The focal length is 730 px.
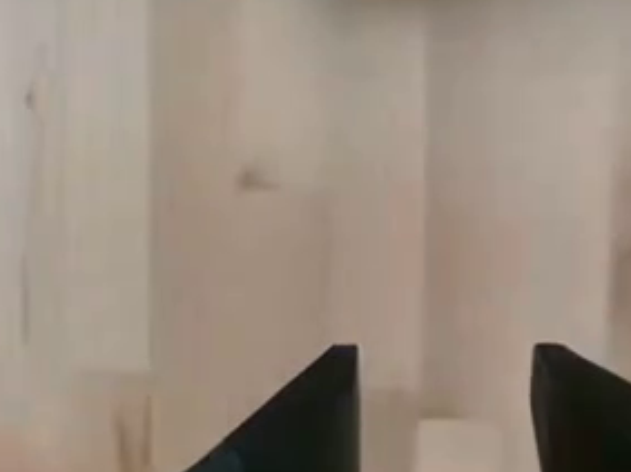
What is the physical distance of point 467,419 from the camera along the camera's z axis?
14.19 inches

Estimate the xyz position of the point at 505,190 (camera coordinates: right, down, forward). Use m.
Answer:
(0.095, -0.023, 0.356)

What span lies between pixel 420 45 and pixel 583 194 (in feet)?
0.362

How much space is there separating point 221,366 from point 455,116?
0.578 ft

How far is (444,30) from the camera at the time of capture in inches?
14.16

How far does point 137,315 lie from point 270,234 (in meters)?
0.084

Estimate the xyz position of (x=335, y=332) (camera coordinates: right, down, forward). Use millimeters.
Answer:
(11, 50, 372)

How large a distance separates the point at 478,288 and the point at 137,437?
19.7 centimetres

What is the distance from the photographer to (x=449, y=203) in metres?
0.361

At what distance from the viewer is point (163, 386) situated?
388 mm

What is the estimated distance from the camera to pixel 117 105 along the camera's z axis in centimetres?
39.0

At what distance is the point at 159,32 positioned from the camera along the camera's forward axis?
38.5 centimetres

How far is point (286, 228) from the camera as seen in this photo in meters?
0.375

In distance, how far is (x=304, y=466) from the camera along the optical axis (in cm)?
6.7

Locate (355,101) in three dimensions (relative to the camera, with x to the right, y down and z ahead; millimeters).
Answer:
(21, -68, 368)

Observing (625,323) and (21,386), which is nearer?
(625,323)

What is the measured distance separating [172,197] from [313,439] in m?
0.324

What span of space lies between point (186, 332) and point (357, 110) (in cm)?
14.6

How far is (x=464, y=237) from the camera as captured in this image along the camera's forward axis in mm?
359
